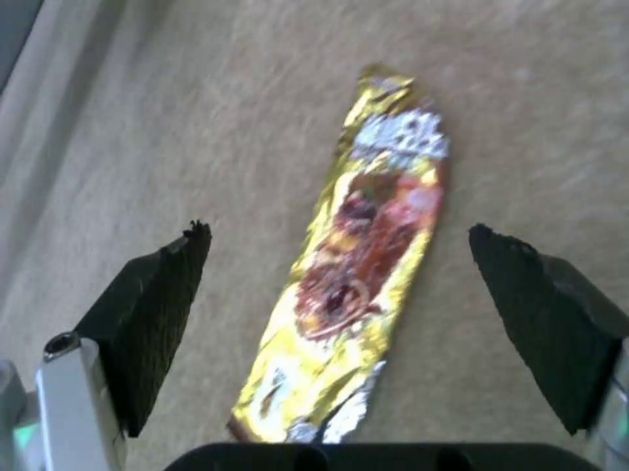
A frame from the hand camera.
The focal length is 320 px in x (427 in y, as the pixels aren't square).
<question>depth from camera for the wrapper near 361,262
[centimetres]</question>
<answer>19.5</answer>
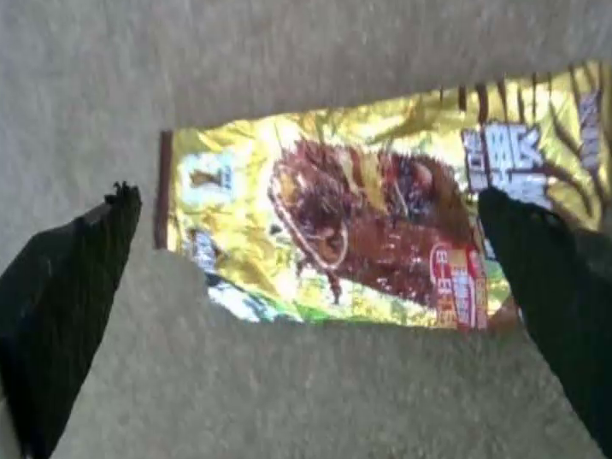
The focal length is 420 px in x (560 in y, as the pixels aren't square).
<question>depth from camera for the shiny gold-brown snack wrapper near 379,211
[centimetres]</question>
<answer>19.0</answer>
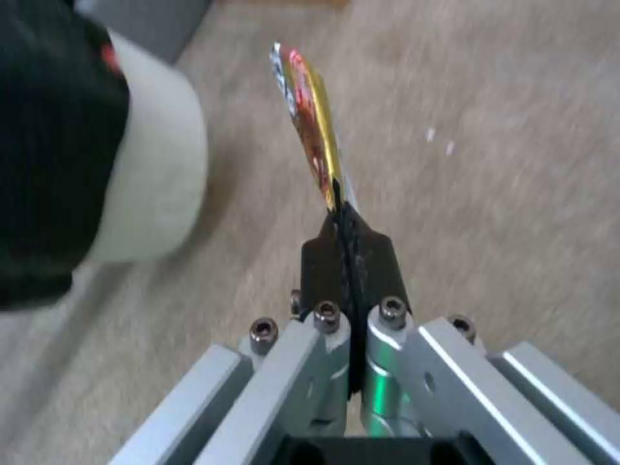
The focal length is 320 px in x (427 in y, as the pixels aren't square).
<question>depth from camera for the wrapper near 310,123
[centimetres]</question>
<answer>16.0</answer>
